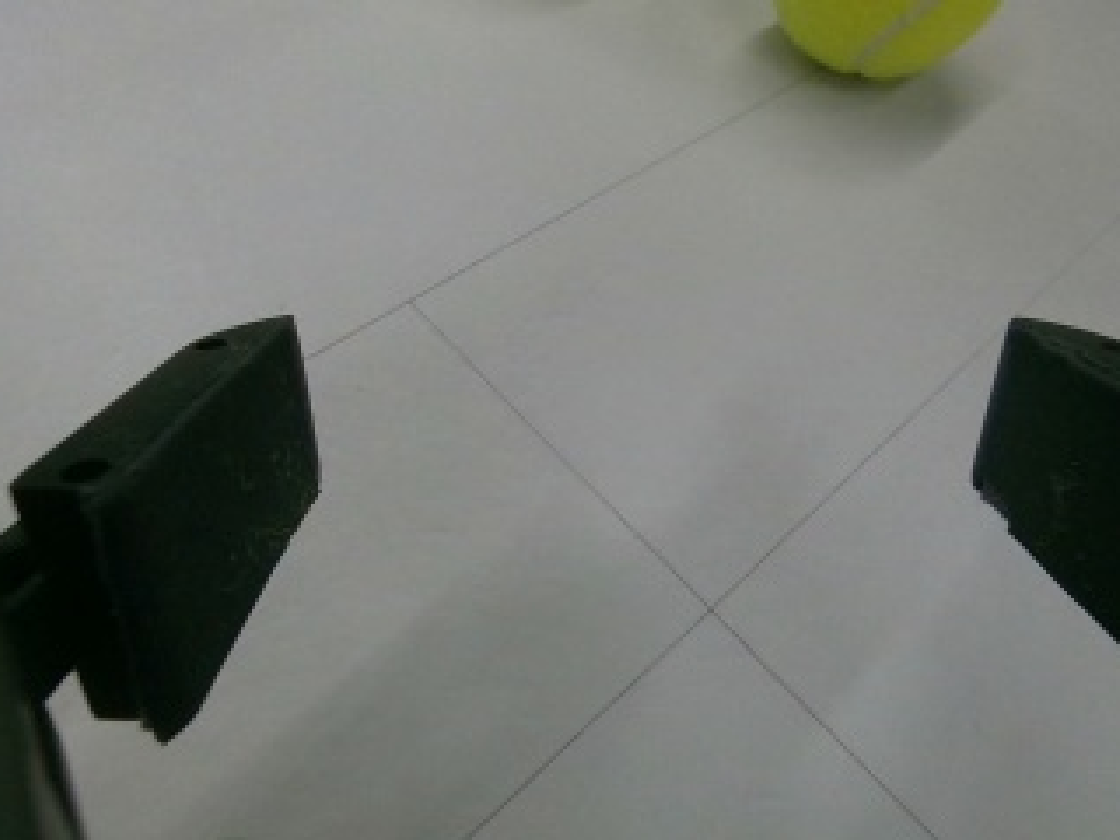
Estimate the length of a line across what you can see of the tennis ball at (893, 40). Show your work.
Actual size: about 4.6 cm
Endpoints: (792, 40), (967, 40)
Size in the image = 967 - 792 = 175 px
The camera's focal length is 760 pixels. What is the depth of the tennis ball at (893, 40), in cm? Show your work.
Depth = focal length * actual size / size in the image = 760 * 4.6 / 175 = 20.0 cm
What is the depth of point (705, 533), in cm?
14.2
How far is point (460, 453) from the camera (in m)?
0.15
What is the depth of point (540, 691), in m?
0.12
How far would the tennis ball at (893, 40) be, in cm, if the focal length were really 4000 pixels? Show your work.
Depth = focal length * actual size / size in the image = 4000 * 4.6 / 175 = 105.1 cm
